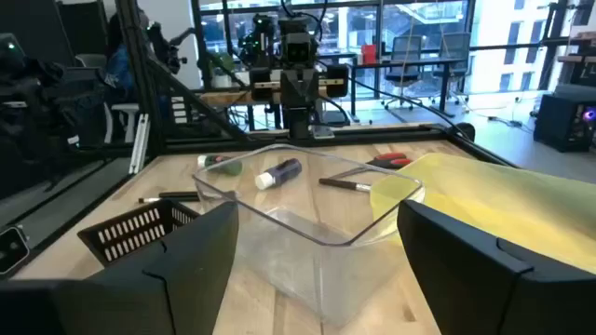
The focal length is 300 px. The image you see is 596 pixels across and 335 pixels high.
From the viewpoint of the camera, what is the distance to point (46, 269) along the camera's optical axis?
1.214 ft

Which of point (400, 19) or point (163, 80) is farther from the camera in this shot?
point (400, 19)

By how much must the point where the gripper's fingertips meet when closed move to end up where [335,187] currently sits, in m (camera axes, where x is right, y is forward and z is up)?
(0.055, 0.416, -0.018)

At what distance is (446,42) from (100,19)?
384.3cm

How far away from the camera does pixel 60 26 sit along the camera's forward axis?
2809mm

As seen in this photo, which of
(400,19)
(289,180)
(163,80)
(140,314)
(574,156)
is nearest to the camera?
(140,314)

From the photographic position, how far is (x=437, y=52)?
379.1 cm

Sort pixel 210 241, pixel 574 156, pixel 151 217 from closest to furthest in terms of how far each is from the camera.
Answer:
1. pixel 210 241
2. pixel 151 217
3. pixel 574 156

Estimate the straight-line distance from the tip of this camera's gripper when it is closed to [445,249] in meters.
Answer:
0.041

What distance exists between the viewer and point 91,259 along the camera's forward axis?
1.262 ft

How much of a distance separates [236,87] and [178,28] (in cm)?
215.6

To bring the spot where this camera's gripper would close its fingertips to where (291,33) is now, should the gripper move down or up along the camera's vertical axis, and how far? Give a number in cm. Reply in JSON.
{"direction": "up", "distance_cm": 26.4}

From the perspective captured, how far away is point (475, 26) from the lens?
3668 mm

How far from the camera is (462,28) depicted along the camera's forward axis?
145.64 inches

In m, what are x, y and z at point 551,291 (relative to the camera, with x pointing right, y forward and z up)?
(0.043, 0.051, -0.021)

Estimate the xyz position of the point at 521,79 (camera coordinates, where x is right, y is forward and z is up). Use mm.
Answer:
(2806, 3777, 1086)

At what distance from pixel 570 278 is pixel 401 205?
5.5cm

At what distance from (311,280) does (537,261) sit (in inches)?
9.25

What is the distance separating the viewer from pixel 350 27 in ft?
12.121

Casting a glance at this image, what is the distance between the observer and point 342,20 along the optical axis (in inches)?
144.66

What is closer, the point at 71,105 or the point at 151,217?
the point at 151,217

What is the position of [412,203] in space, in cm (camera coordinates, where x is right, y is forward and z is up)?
(3.8, 10.1, -1.2)

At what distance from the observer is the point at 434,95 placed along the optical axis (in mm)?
3924

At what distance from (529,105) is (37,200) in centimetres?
506.3

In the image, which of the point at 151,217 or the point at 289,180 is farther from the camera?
the point at 289,180

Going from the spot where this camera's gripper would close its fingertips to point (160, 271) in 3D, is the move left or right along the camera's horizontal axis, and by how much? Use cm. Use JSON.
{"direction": "left", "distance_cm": 3.8}

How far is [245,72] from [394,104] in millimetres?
2527
